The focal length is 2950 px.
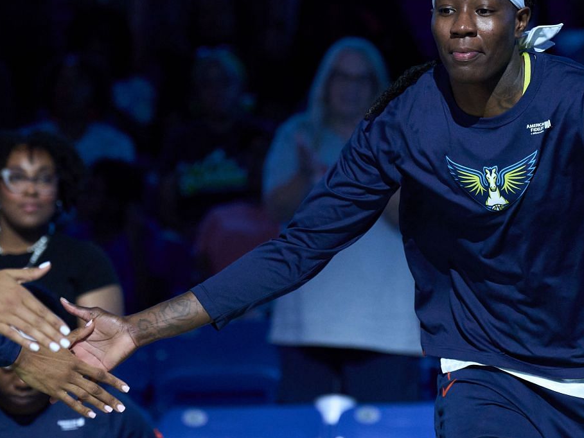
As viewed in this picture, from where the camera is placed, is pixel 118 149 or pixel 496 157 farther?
pixel 118 149

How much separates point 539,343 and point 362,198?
0.72 meters

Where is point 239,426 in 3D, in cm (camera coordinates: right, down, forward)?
(-22, 88, 1254)

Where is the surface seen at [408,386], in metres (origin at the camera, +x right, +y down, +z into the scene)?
(0.51, 0.74, 13.05)

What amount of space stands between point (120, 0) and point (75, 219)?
2.19 metres

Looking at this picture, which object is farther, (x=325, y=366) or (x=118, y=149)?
(x=118, y=149)

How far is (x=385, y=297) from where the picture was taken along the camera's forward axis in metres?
13.2

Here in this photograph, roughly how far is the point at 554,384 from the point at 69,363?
1.28m

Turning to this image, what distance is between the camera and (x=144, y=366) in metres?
15.1

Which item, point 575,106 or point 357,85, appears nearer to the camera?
point 575,106

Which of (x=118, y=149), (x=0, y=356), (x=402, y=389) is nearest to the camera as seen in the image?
(x=0, y=356)

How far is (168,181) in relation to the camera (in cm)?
1627

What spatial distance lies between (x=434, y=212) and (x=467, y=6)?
59 centimetres

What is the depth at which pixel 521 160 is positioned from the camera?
7693 mm

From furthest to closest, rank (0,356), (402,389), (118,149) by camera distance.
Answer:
(118,149)
(402,389)
(0,356)

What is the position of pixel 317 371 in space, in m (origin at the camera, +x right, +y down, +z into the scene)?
(0.11, 0.68, 13.19)

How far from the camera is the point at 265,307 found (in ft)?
52.6

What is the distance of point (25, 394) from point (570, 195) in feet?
9.43

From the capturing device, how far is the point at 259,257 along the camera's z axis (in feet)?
26.6

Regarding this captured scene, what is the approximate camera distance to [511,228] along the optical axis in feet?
25.5

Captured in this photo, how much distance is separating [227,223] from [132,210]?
912mm

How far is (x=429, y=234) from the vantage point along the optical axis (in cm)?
808

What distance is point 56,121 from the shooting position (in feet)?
55.0
